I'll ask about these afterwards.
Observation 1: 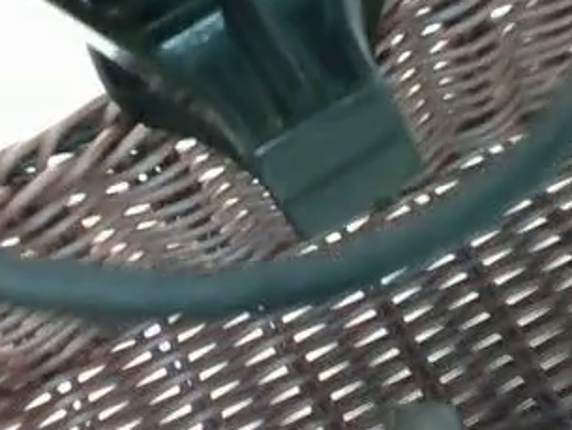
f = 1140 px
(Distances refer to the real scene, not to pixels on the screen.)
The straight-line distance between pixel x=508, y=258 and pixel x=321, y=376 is seven centimetres.
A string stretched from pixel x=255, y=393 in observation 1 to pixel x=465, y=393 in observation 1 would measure six centimetres.
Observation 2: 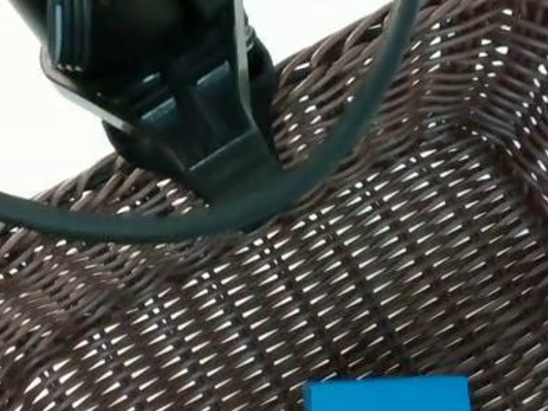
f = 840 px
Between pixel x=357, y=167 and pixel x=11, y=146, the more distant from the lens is pixel x=11, y=146.
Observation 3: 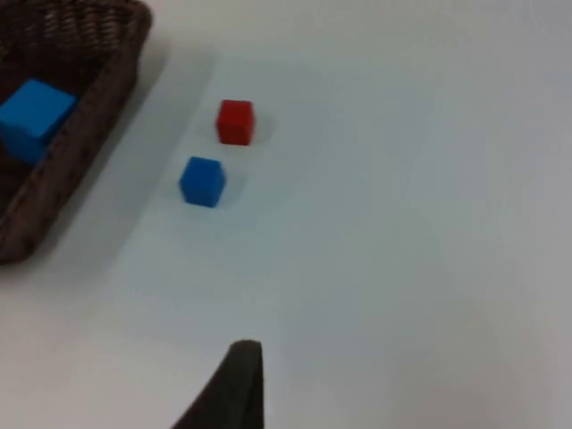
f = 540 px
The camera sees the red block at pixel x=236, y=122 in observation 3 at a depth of forty-nine centimetres.
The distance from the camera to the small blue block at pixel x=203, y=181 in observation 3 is forty-six centimetres.
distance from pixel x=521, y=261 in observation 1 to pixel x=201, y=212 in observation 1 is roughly eleven centimetres
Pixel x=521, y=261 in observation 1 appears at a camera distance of thirty-five centimetres.
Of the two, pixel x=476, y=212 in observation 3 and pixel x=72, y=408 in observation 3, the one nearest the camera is pixel x=72, y=408 in observation 3.
